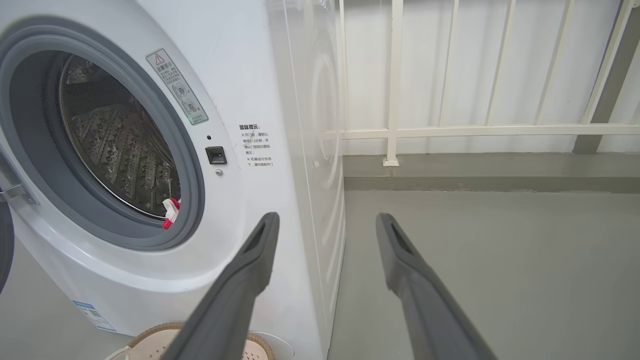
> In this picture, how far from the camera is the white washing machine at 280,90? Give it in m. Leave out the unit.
0.228
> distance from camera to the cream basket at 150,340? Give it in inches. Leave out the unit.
17.2
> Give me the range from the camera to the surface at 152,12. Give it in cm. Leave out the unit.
21.1
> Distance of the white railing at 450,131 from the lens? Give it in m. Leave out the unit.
0.984
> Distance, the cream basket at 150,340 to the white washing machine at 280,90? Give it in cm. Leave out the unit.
51.6
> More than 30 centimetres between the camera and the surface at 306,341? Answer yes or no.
yes
